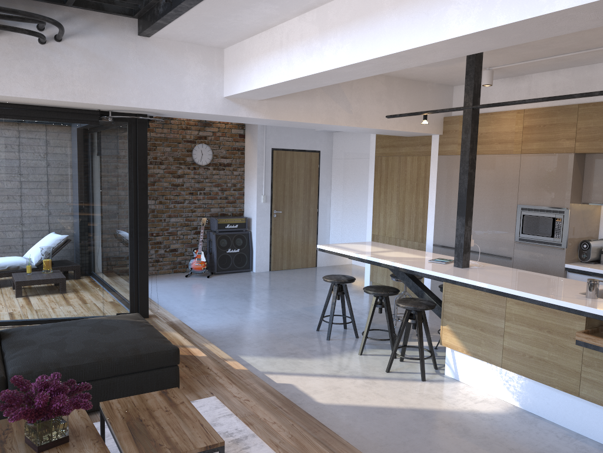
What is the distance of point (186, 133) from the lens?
8539 millimetres

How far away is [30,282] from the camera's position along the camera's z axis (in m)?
5.05

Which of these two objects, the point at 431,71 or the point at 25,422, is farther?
the point at 431,71

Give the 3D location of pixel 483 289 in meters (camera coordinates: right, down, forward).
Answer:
(1.43, 0.43, 4.09)

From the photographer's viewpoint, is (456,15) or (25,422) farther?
(456,15)

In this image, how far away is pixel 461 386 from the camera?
433cm

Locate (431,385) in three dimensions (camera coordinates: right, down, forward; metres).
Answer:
(1.08, 1.25, 4.34)

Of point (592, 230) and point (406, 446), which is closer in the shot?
point (406, 446)

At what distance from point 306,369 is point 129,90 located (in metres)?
2.89

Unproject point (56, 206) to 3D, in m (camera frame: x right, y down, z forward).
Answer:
(-2.36, -0.27, 5.03)

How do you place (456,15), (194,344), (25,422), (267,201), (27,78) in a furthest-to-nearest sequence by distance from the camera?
(267,201), (194,344), (27,78), (456,15), (25,422)

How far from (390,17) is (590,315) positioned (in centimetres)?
227

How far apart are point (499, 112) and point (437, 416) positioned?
12.0 feet

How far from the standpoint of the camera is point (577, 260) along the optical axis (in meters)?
5.47

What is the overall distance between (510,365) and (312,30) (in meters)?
2.85

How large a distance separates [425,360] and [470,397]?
841 mm

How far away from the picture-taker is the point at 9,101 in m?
4.41

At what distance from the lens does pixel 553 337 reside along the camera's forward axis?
3.61 metres

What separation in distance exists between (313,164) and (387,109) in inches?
132

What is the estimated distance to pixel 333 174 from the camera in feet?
31.4

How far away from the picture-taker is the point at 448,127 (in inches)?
259

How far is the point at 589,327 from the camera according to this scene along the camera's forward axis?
3455 mm

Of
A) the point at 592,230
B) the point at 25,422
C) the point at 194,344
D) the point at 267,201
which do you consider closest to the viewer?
the point at 25,422
